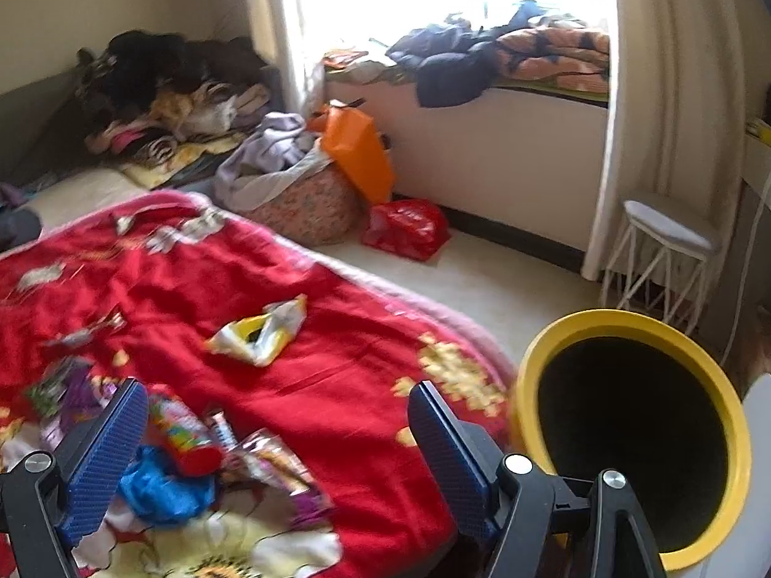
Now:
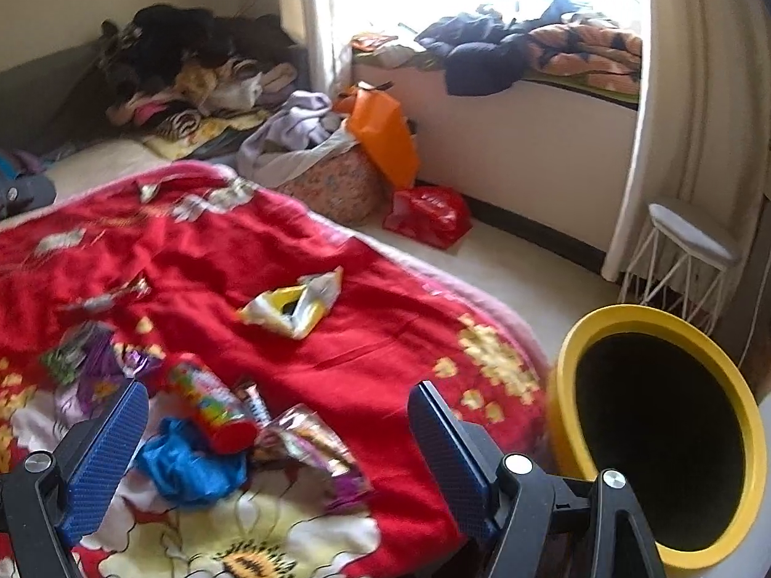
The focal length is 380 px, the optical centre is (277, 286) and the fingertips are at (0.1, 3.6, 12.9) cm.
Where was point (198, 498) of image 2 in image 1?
[169, 518]
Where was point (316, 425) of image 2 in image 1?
[278, 448]
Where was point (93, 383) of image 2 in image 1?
[73, 414]
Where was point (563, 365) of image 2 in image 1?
[525, 376]
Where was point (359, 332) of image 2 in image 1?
[322, 356]
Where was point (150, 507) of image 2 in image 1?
[129, 527]
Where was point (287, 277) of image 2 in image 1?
[253, 305]
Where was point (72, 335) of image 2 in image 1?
[53, 370]
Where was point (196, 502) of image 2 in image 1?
[167, 522]
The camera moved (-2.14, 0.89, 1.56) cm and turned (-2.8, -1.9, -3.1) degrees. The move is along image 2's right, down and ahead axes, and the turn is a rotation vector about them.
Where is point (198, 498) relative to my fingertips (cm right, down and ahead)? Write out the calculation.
Match in image 1: (169, 518)
Lens distortion: too large to triangulate
Depth by eye ≈ 18.0 cm
Right of the camera ≈ -4.3 cm
Down from the camera ≈ 11.6 cm
Offset = (right, down, depth) − fingertips = (-4.3, 11.6, 18.0) − (0.1, 3.6, 12.9) = (-4.4, 8.0, 5.1) cm
Is that point where the fingertips would close? no
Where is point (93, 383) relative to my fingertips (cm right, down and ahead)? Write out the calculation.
Match in image 1: (73, 414)
Lens distortion: too large to triangulate
Depth by eye ≈ 25.6 cm
Right of the camera ≈ -14.0 cm
Down from the camera ≈ 7.3 cm
Offset = (right, down, depth) − fingertips = (-14.0, 7.3, 25.6) − (0.1, 3.6, 12.9) = (-14.1, 3.7, 12.7) cm
Is that point where the fingertips would close? no
